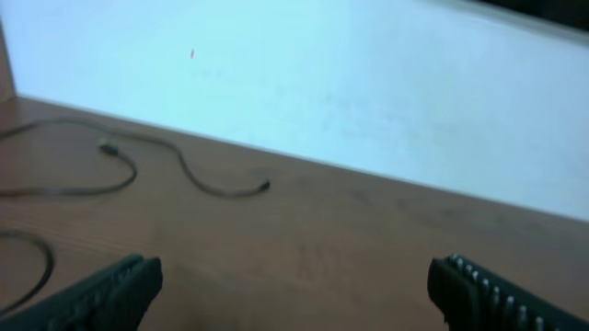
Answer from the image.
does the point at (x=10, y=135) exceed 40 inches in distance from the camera No
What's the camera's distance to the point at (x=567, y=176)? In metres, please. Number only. 0.683
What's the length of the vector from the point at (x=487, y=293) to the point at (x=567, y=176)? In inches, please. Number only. 33.0
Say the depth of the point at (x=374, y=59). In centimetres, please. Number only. 57.2
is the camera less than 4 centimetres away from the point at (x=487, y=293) No
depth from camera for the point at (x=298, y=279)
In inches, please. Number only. 14.9
